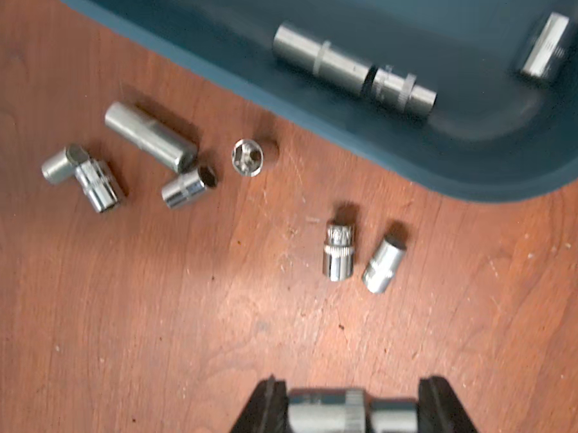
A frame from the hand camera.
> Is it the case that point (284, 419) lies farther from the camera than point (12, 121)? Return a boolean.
false
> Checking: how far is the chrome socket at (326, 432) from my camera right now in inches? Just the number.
3.5
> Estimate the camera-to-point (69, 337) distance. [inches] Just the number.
12.0
